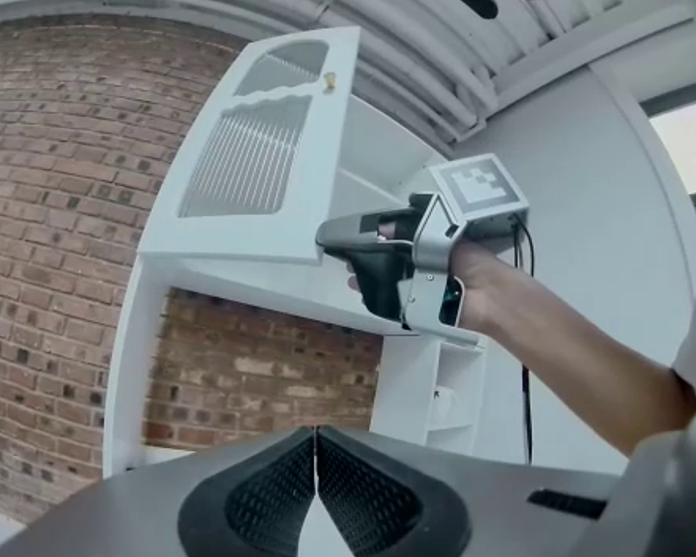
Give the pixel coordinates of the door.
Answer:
[261, 150]

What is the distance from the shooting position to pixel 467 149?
1.556 meters

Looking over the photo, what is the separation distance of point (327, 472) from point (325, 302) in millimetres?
391

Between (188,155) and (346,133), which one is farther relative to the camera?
(346,133)

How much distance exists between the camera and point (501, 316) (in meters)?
0.184

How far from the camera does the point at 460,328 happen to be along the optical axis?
17.4 cm

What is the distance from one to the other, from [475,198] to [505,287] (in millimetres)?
76

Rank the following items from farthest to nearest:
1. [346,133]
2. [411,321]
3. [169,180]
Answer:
[346,133]
[169,180]
[411,321]

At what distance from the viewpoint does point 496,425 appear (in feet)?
3.004

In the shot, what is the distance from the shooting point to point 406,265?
23.6cm

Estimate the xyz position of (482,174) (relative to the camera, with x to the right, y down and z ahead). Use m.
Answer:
(0.114, -0.090, 0.190)

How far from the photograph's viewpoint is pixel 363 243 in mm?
225

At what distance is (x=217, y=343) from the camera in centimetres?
59.8

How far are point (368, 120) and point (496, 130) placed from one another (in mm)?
1227

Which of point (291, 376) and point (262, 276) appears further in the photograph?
point (291, 376)

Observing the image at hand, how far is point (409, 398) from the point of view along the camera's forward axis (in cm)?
64.0

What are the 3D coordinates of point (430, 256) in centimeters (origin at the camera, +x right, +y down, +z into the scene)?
(6.3, -1.8, 18.4)

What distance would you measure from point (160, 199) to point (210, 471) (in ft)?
1.403
